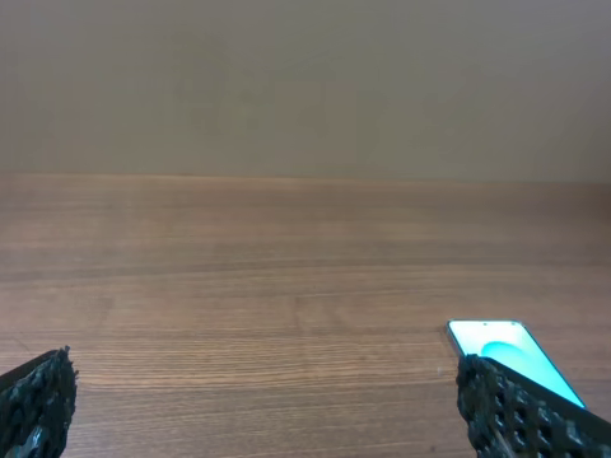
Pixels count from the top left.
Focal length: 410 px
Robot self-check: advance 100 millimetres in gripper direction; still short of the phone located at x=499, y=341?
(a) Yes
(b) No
a
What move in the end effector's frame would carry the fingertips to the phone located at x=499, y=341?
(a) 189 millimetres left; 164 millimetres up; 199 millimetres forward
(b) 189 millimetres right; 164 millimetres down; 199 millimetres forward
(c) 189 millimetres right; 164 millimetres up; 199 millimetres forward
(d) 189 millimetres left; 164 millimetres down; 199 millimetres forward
b
